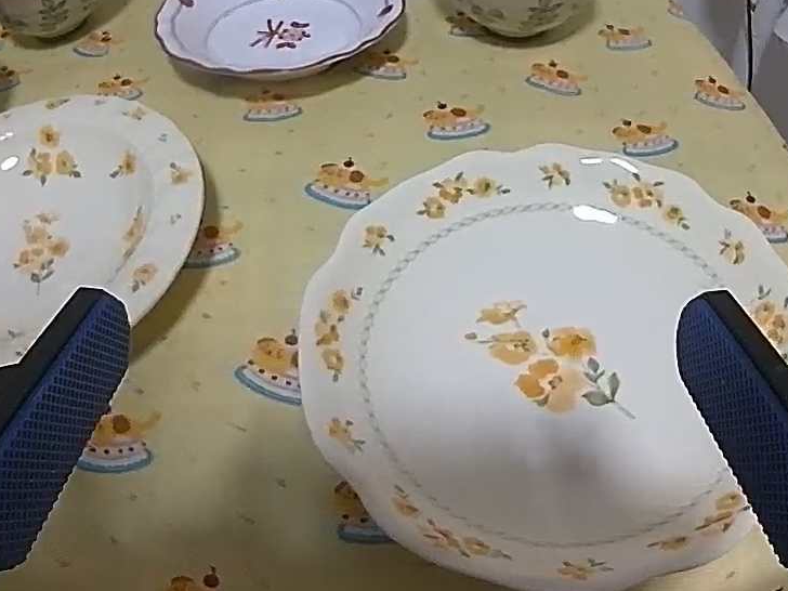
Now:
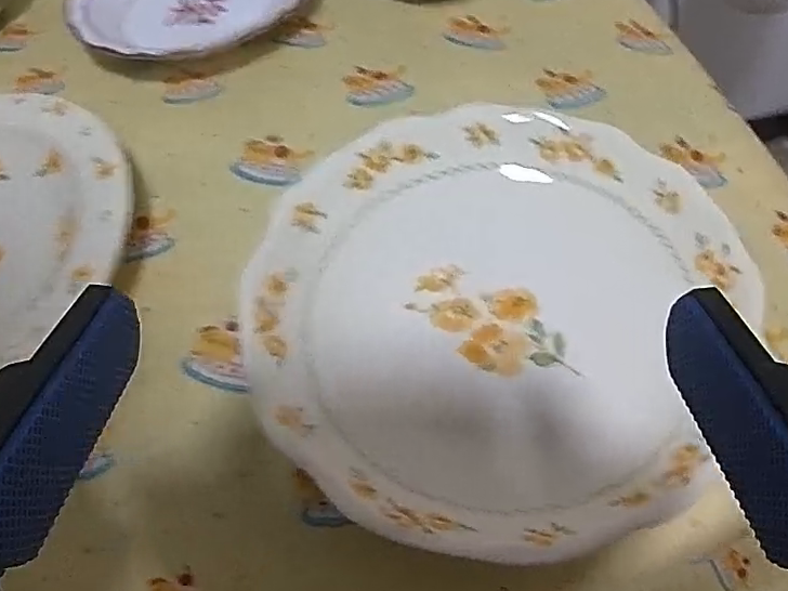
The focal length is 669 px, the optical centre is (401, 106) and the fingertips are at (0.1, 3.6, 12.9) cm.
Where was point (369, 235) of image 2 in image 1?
[435, 262]
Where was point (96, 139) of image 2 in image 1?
[172, 146]
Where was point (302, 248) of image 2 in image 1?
[367, 269]
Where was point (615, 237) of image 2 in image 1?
[677, 282]
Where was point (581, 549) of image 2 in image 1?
[615, 586]
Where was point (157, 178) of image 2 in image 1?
[229, 190]
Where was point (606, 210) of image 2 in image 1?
[670, 255]
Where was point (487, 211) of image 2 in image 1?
[554, 248]
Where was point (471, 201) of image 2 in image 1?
[538, 237]
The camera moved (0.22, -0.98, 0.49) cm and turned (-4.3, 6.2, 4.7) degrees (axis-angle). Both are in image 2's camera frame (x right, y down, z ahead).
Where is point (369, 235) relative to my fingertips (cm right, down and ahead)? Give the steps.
Match in image 1: (435, 262)
Lens distortion: too large to triangulate
Estimated depth ≈ 29.8 cm
Right of the camera = (x - centre x) × depth / focal length = (369 - 401) × 29.8 / 669 = -1.4 cm
Down from the camera = (y - centre y) × depth / focal length = (235 - 106) × 29.8 / 669 = 5.7 cm
Offset = (right, down, depth) - fingertips = (-1.4, 5.7, 29.8) - (0.1, 3.6, 12.9) = (-1.5, 2.1, 16.9) cm
Would closing now pinch that exact spot? no
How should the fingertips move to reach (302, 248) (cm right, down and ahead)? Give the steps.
Match in image 1: (367, 269)
Lens distortion: small
Without the rotation = (367, 269) rotated by (4.3, -6.2, -4.7) degrees = (306, 223)
Disparity in y = 223 - 248 = -25 px
Pixels from centre = 223 - 106 = 117 px
Depth = (focal length × move down - pixels from centre × move ahead) / disparity = (669 × (-0.98) - 117 × 0.49) / (-25) = (-655.62 - 57.33) / (-25) = -712.95 / (-25) = 28.5 cm
Right of the camera ≈ -4.3 cm
Down from the camera ≈ 6.2 cm
Offset = (right, down, depth) - fingertips = (-4.3, 6.2, 28.5) - (0.1, 3.6, 12.9) = (-4.4, 2.6, 15.6) cm
Would closing now pinch that exact spot? no
